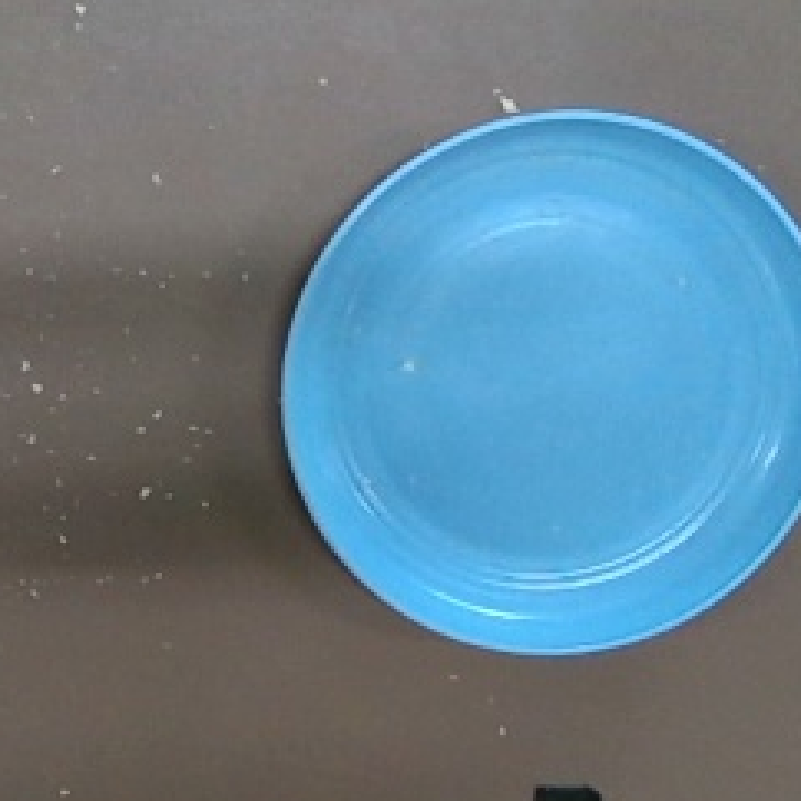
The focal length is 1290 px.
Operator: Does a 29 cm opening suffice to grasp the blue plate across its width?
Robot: yes
